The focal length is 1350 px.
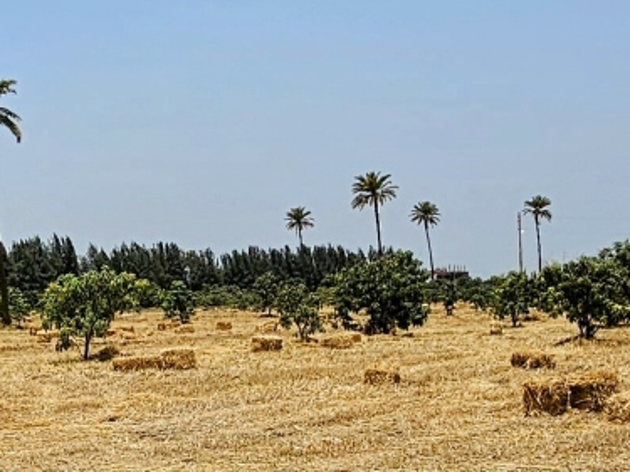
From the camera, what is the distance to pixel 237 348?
110 ft

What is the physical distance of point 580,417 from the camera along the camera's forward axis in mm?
17476

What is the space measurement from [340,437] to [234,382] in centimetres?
782

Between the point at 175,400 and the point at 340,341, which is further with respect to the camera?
the point at 340,341

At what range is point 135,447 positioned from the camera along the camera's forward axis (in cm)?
1497

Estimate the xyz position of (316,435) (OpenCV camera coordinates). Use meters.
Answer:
(-0.09, 2.30, 15.96)

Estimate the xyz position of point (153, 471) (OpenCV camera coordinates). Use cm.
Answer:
(-162, 228, 1311)

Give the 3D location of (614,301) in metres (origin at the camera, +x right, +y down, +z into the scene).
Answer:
(7.83, 1.79, 40.27)

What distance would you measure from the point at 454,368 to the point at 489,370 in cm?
66

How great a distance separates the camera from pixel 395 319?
4126 centimetres

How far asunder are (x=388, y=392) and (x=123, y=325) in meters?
36.2

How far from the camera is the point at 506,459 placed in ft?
46.0

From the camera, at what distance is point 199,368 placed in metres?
26.9

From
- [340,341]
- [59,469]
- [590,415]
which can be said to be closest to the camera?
[59,469]

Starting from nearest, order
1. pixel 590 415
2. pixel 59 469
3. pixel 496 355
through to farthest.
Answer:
pixel 59 469 → pixel 590 415 → pixel 496 355

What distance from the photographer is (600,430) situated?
52.9 ft

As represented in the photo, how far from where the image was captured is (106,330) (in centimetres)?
3583

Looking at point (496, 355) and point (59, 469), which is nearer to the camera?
point (59, 469)

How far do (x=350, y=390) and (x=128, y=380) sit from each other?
4800mm

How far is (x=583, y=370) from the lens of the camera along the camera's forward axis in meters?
24.5

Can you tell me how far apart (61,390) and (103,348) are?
10672 mm

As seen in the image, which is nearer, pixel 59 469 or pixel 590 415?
pixel 59 469

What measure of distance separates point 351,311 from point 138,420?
2568 cm
